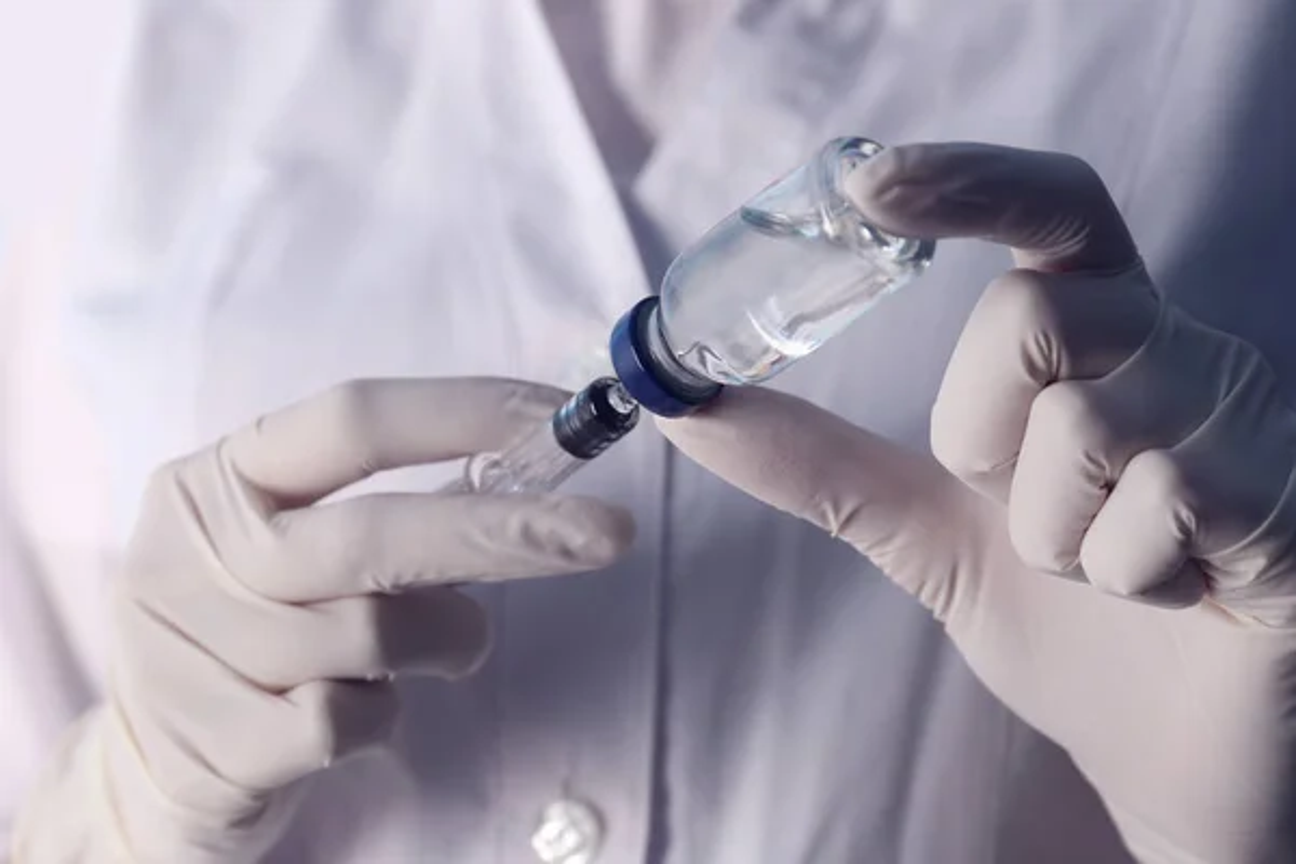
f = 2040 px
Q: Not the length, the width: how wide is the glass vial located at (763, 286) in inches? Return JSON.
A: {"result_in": 1.0}
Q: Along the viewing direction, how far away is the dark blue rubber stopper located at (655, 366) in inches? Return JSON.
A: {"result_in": 14.0}
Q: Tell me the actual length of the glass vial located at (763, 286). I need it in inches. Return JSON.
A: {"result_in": 2.3}
